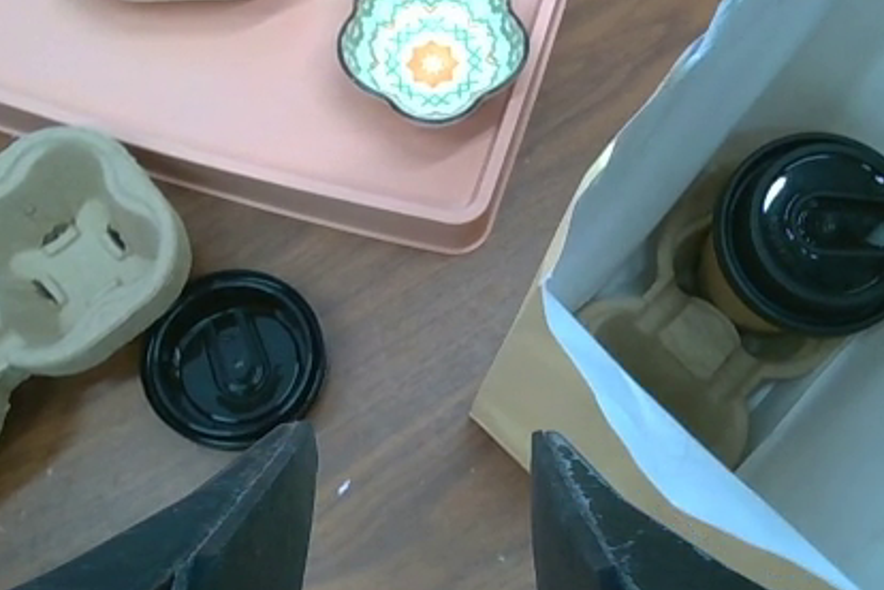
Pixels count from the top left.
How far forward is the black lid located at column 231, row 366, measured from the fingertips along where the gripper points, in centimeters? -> 18.1
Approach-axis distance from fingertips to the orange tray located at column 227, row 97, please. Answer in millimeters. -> 314
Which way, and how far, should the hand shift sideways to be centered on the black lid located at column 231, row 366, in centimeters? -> left 11.0
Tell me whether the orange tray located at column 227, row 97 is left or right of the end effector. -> left
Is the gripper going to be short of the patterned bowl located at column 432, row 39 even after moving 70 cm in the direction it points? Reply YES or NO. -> NO
